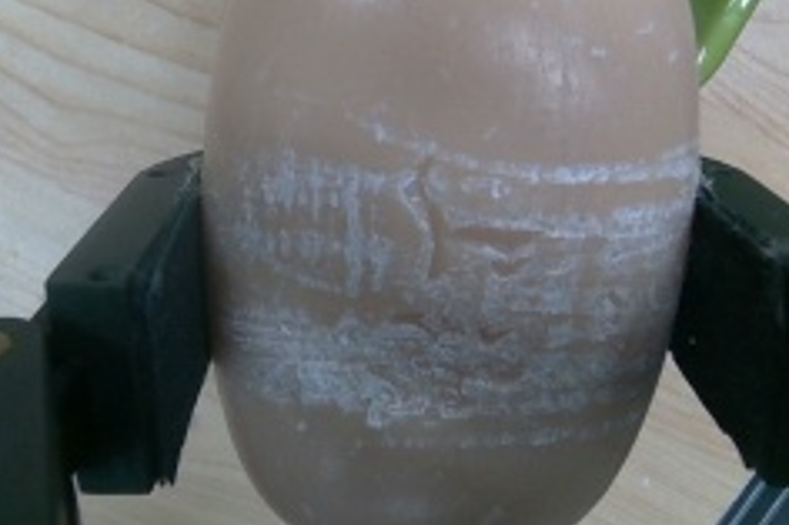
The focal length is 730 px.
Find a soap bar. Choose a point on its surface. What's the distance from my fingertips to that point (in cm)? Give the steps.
Where the fingertips would meet: at (450, 222), depth ~ 11.2 cm
Soap bar: at (449, 158), depth ~ 7.0 cm
Ahead = object depth - fingertip depth = 7.0 - 11.2 = -4.2 cm
Right of the fingertips ~ -0.3 cm
Down from the fingertips ~ -0.9 cm
Distance = sqrt(ahead**2 + right**2 + down**2) = sqrt((-4.2)**2 + (-0.3)**2 + (-0.9)**2) = 4.3 cm
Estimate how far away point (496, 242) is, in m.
0.072
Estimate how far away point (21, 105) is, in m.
0.160
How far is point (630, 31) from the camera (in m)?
0.073
